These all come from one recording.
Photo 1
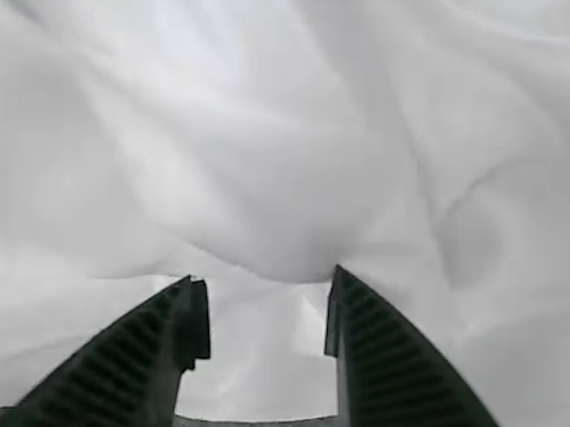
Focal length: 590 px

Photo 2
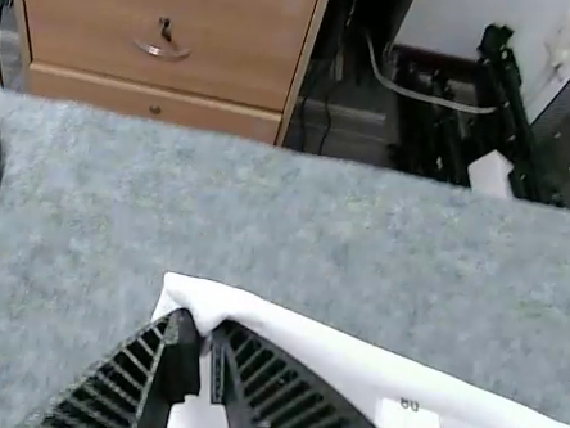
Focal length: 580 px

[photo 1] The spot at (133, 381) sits 0.098 m from the camera.
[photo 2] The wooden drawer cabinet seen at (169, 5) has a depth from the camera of 0.948 m.
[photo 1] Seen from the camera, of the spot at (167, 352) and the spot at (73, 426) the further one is the spot at (167, 352).
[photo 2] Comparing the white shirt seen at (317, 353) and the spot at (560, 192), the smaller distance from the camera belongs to the white shirt seen at (317, 353).
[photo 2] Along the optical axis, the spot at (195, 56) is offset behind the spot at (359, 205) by 0.677 m.
